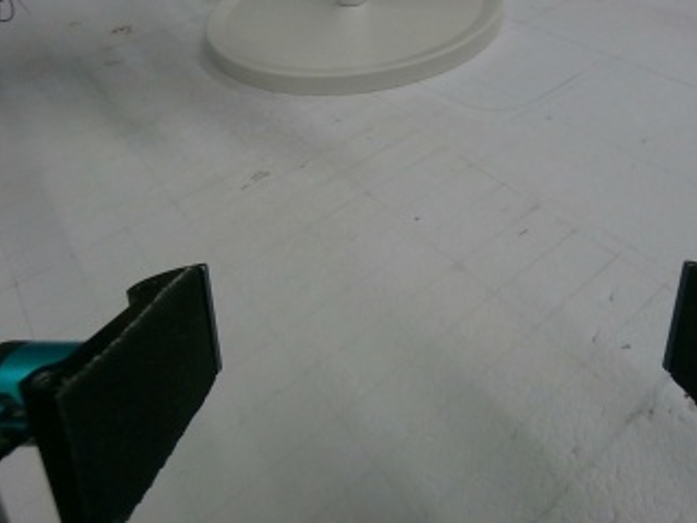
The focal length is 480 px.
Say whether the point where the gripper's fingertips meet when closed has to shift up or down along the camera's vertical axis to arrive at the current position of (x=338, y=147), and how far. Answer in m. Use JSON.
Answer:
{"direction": "up", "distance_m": 0.065}

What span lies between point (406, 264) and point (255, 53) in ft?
0.63

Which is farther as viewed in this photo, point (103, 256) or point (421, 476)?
point (103, 256)

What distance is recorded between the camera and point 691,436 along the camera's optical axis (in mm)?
127

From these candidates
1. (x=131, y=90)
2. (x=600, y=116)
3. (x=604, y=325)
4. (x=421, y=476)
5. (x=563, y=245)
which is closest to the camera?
(x=421, y=476)

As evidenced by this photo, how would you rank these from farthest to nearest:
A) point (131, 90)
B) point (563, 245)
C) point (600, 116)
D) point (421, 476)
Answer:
point (131, 90) > point (600, 116) > point (563, 245) > point (421, 476)

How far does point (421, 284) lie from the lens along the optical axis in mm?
178

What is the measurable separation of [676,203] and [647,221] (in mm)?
17

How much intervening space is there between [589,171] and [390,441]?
0.492 feet

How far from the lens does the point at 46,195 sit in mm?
250

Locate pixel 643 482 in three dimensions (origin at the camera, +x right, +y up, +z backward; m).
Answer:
(0.081, -0.061, -0.122)

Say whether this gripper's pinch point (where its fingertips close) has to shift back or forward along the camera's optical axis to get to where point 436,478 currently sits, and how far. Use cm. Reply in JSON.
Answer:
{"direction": "forward", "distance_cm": 2.1}

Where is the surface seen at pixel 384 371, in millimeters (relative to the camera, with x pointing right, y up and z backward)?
(12, -37, -157)

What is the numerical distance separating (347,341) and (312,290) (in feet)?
0.09

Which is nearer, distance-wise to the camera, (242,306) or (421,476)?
(421,476)

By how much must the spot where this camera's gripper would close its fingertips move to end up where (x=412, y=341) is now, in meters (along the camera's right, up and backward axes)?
(0.004, -0.021, -0.052)

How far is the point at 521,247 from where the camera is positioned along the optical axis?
18.3 centimetres

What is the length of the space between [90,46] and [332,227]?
28.7 centimetres

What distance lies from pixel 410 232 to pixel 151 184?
0.442 ft

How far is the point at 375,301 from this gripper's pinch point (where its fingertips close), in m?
0.07

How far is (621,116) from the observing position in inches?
9.00

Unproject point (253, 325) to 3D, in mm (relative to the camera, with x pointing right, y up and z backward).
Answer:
(-34, -24, -177)

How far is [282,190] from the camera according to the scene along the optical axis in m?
0.23

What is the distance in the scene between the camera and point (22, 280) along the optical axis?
0.21 metres

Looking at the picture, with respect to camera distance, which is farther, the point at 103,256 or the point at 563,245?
the point at 103,256

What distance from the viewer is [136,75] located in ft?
1.07

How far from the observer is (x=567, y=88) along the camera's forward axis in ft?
0.82
